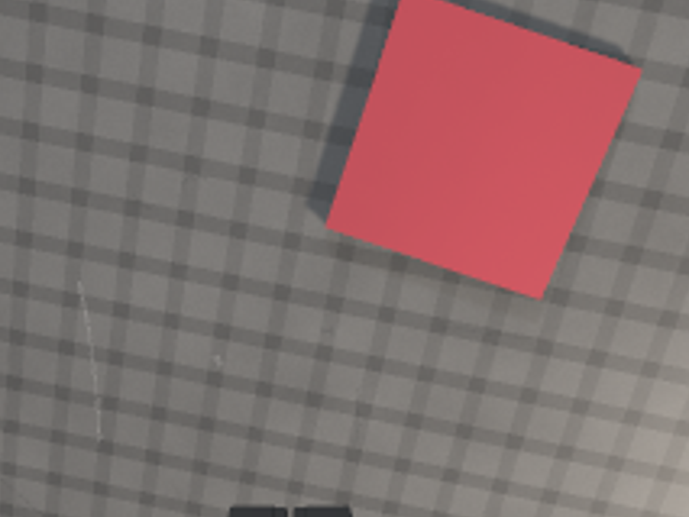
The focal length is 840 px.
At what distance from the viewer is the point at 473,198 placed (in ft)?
0.682

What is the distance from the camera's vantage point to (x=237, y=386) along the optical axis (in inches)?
8.90

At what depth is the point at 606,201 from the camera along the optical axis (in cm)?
21.1

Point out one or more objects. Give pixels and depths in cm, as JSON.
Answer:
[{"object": "tile", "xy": [480, 143], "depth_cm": 20.5}]

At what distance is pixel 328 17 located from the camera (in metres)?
0.205
